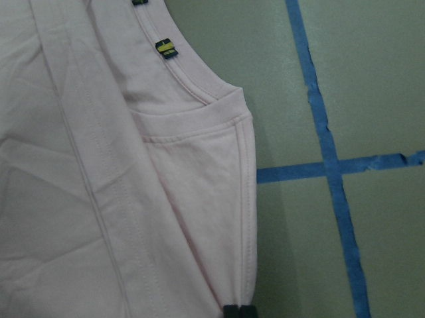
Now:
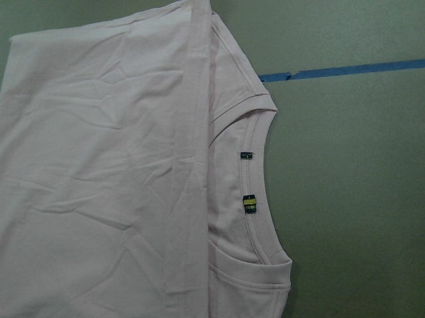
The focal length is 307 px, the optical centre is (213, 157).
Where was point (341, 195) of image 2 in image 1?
out of view
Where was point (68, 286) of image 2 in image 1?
out of view
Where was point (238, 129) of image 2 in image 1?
out of view
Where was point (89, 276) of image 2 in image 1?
out of view
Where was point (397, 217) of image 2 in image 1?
out of view
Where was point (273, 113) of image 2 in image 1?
out of view
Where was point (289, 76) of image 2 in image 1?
out of view
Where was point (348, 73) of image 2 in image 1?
out of view
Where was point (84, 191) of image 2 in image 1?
out of view
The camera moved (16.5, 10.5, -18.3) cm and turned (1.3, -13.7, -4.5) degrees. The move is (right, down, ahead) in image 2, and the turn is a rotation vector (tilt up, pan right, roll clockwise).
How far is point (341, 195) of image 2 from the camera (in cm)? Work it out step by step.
Match in image 1: out of view, so can't triangulate
Depth ≈ 28.4 cm
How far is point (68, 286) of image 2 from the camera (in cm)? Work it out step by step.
Match in image 1: out of view, so can't triangulate
Depth ≈ 31.2 cm
